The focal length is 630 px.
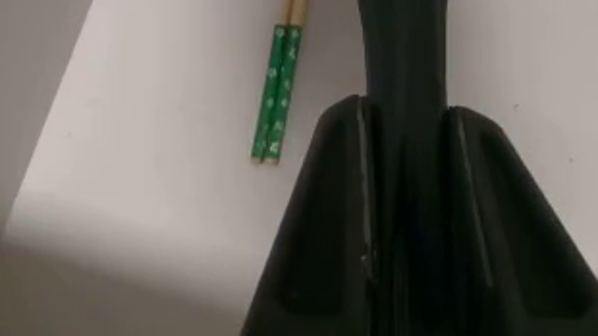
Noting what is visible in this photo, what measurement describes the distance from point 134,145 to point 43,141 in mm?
46

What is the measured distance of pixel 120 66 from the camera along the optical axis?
0.341 metres

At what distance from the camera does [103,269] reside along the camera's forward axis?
0.331m

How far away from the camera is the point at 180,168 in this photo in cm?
33.5

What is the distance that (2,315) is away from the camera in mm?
331

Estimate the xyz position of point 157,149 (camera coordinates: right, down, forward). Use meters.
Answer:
(-0.073, -0.010, 0.337)

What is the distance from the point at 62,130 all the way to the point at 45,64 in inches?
1.42

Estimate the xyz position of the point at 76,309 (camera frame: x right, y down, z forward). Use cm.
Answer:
(-11.0, 7.1, 33.0)

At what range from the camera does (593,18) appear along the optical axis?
32.8 centimetres

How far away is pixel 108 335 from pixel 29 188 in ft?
0.279

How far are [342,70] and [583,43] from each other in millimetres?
133

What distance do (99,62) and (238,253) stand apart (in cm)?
12.5

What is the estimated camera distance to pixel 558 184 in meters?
0.319

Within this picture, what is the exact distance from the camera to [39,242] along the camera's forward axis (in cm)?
33.4

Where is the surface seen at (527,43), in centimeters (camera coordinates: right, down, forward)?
(12.5, -6.8, 32.9)

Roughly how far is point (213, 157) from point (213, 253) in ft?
0.163

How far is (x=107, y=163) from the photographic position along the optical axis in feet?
1.105

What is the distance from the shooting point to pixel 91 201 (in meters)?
0.335
